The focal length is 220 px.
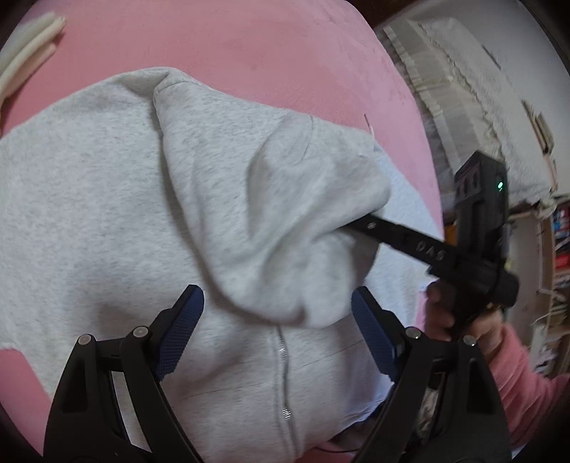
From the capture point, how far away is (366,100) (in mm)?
390

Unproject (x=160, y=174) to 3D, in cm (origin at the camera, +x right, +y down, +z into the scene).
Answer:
(-9.6, -4.7, 15.0)

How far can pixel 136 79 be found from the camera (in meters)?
0.13

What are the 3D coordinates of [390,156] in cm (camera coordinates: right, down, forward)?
(22.3, -16.0, 39.2)

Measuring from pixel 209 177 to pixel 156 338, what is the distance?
11.3 cm

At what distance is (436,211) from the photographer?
54.1 centimetres

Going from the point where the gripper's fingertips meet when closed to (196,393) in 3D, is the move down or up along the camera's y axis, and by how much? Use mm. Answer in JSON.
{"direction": "down", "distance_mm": 101}

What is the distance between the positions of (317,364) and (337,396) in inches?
2.91

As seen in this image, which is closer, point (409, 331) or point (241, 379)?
point (409, 331)

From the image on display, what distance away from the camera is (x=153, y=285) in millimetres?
140

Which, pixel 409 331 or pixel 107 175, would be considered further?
pixel 107 175

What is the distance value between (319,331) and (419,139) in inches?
27.15

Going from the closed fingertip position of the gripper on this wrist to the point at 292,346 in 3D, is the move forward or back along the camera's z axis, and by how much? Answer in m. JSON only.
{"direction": "forward", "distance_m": 0.068}

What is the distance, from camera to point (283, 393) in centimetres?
18.4

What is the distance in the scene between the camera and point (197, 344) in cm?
15.1

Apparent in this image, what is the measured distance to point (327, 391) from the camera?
21.4 cm

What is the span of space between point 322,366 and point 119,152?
0.29 meters

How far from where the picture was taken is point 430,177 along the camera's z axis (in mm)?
560

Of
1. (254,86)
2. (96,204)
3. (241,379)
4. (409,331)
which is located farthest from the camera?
(254,86)

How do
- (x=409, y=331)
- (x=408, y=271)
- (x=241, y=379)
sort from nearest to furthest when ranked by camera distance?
1. (x=409, y=331)
2. (x=241, y=379)
3. (x=408, y=271)

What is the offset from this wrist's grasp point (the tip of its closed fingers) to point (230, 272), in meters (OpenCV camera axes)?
(-0.036, -0.008, 0.020)

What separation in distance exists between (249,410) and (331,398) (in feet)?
0.38

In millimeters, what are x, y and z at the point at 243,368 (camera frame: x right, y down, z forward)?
(-35, 121, 168)

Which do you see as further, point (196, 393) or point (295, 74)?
point (295, 74)

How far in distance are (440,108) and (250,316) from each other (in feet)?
5.47

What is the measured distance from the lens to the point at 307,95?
0.28m

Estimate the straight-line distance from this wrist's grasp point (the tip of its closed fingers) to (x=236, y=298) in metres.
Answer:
0.04
